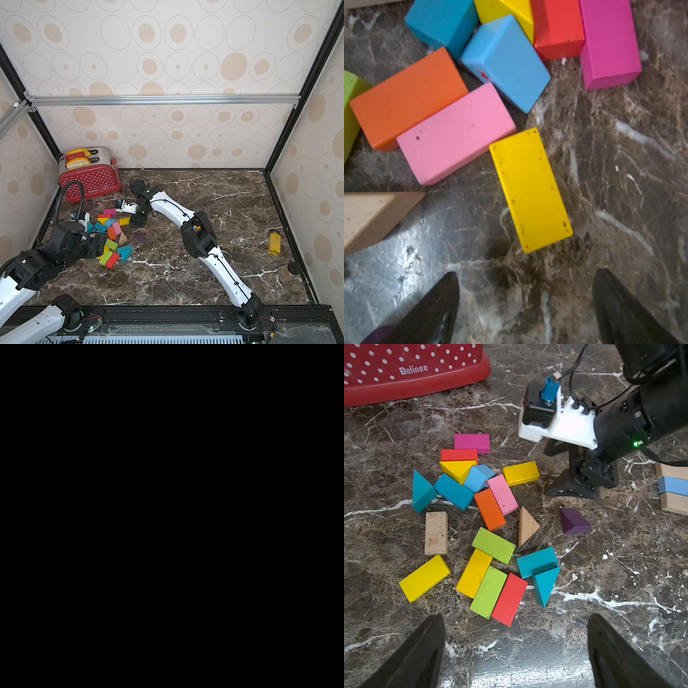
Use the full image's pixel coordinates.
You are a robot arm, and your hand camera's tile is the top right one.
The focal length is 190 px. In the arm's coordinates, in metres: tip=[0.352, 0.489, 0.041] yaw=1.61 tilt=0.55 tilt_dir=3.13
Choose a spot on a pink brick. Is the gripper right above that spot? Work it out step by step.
Pink brick: at (456, 134)
Spot straight below the gripper: (527, 263)
Offset right in the picture ≈ -0.040 m
Offset up in the picture ≈ 0.070 m
Picture right, in the arm's axes = (cos(yaw), sin(yaw)) = (cos(1.61), sin(1.61)) = (-0.039, 0.999)
Picture up, in the arm's axes = (-sin(yaw), cos(yaw)) = (-0.999, -0.039)
Move = offset right · picture right + offset up · picture up = -0.040 · (-0.039, 0.999) + 0.070 · (-0.999, -0.039) = (-0.068, -0.043) m
New position = tip + move = (0.352, 0.489) + (-0.068, -0.043) = (0.284, 0.446) m
Distance to move = √((-0.068)² + (-0.043)²) = 0.080 m
Lined up (within 0.02 m)? 0.080 ≥ 0.02, so no
